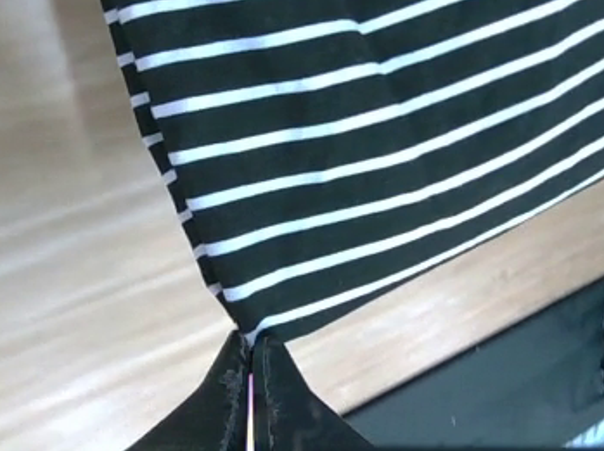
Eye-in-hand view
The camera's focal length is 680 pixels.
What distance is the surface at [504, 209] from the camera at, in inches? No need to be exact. 7 inches
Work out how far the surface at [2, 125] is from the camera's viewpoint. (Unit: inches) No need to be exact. 7 inches
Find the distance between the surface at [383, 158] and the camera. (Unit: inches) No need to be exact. 6 inches
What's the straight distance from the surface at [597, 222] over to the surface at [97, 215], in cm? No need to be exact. 25 centimeters
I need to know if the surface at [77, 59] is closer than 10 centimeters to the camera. no
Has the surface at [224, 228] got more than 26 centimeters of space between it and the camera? no
